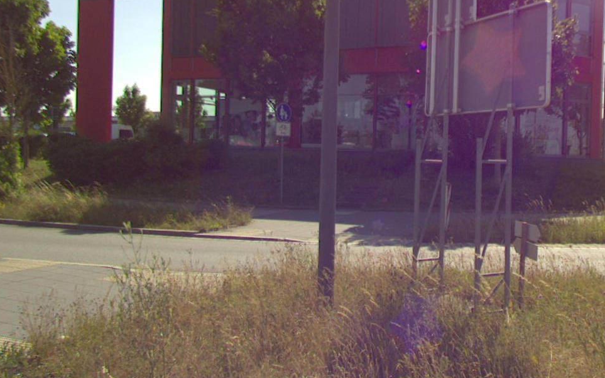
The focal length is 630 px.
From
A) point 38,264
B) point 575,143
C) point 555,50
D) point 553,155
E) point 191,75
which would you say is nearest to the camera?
point 555,50

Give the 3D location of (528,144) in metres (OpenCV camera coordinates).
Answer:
(8.25, -1.58, 22.03)

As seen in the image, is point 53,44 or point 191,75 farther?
point 191,75

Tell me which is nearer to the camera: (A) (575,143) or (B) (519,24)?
(B) (519,24)

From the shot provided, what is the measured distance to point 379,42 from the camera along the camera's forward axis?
89.9 feet

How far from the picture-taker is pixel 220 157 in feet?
82.9

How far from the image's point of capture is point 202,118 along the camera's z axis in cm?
4055

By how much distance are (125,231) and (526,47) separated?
1109 centimetres

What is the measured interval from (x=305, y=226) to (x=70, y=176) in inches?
511

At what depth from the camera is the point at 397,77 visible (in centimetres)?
3110

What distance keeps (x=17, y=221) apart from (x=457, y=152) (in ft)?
47.6

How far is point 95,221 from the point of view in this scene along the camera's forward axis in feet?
50.2

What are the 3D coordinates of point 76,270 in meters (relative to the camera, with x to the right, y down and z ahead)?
(-2.93, 1.02, 8.75)

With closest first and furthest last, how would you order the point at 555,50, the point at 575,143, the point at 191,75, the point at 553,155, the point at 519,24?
1. the point at 555,50
2. the point at 519,24
3. the point at 553,155
4. the point at 575,143
5. the point at 191,75

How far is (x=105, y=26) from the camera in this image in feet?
118

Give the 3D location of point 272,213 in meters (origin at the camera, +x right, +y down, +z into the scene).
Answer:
(-0.81, 0.67, 18.55)

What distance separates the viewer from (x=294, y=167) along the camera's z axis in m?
25.6

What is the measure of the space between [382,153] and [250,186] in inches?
225

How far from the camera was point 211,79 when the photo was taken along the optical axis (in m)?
32.2

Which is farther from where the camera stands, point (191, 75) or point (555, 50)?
point (191, 75)

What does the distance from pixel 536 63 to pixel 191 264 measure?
6124 mm

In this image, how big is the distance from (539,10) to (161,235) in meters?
10.5

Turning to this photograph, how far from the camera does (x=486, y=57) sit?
592 centimetres
